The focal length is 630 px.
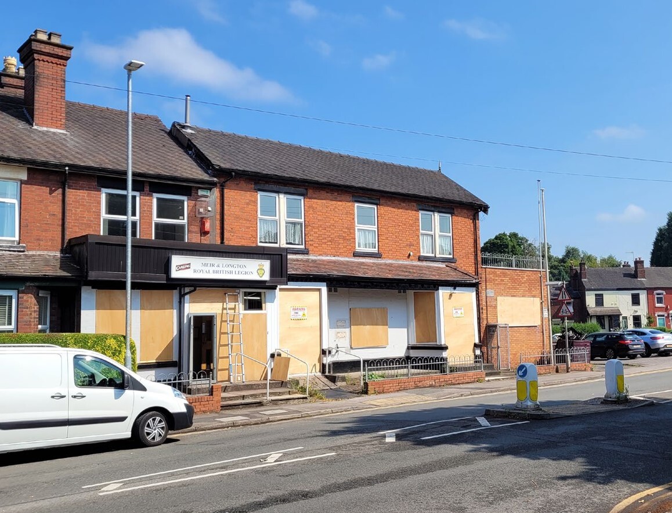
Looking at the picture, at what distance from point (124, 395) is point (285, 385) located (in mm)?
7312

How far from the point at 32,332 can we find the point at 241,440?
6.47m

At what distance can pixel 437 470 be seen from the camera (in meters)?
8.26

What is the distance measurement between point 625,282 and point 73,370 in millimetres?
65092

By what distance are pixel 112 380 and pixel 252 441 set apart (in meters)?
2.64

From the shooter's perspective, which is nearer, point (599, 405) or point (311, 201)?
point (599, 405)

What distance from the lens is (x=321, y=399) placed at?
17000 mm

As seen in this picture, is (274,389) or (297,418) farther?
(274,389)

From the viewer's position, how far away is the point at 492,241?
77.2 m

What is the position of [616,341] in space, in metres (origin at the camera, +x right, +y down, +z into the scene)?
(14.24, 4.33, 31.98)

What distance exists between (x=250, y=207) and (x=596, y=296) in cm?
5436

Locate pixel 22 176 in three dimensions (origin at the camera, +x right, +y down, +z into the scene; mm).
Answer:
(-7857, -2006, 15789)

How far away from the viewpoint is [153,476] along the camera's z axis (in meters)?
8.40

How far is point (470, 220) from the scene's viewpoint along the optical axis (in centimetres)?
2533

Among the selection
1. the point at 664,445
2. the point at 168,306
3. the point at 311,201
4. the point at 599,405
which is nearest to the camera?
the point at 664,445

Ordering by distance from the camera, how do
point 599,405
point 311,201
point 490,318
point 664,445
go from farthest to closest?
point 490,318
point 311,201
point 599,405
point 664,445

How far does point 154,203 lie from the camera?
1769cm

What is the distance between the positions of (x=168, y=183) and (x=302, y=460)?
11.0 metres

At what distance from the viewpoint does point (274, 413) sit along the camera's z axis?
14.8 meters

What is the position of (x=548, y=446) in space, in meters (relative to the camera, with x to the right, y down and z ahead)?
(3.27, 2.93, 9.72)

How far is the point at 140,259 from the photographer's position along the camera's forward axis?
1590 centimetres

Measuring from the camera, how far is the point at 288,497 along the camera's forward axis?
7.08 meters
